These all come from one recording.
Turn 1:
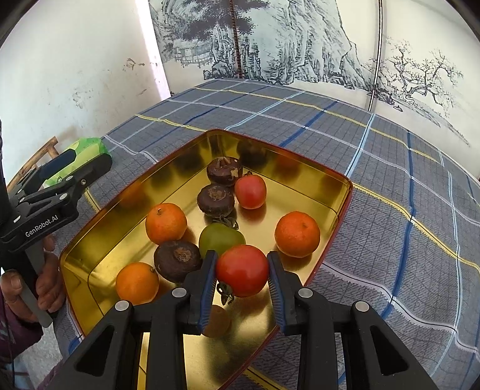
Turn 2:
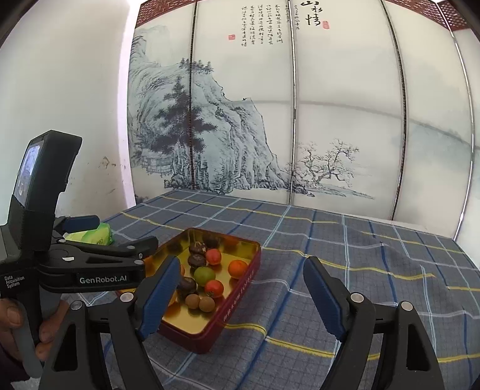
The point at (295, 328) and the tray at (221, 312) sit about 11 cm from each other.
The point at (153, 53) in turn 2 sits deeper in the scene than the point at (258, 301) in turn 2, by 54 cm.
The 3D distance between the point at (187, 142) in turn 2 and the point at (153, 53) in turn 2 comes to 63 cm.
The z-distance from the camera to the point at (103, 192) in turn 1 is 23 cm.
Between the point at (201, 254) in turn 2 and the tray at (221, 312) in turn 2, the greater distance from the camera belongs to the point at (201, 254) in turn 2.
